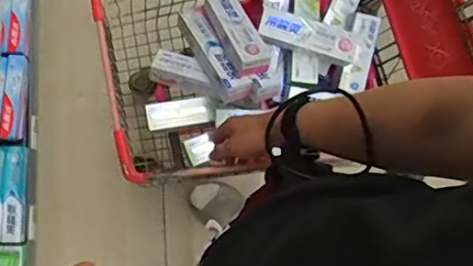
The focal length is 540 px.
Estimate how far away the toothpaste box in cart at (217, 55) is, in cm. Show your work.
Edges: (180, 12), (241, 99)
Actual size ≈ 21.2 cm
Size in pixels = √((241 - 180)² + (99 - 12)²) = 106 px
Depth = focal length × actual size / size in pixels = 540 × 21.2 / 106 = 108.0 cm
